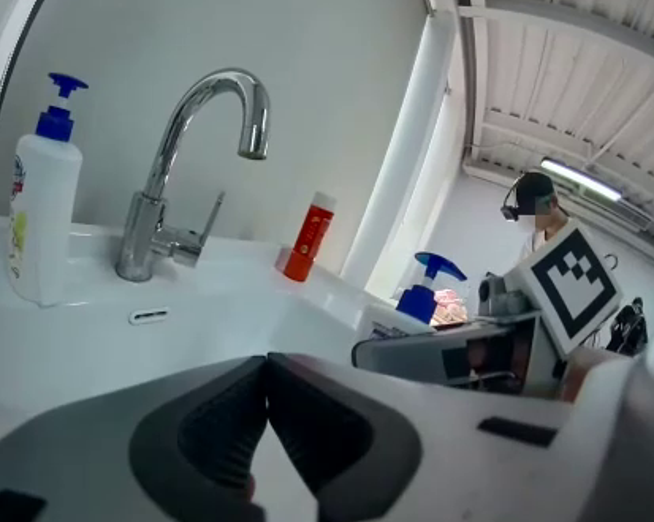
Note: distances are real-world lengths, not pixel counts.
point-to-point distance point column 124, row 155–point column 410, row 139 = 1.5 meters
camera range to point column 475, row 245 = 3.6 meters
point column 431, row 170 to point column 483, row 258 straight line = 2.0 meters
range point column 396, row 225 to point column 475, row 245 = 2.8 meters
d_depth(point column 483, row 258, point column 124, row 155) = 3.3 meters
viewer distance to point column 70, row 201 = 0.1 meters
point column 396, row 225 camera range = 1.5 meters
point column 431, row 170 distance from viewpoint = 2.3 meters
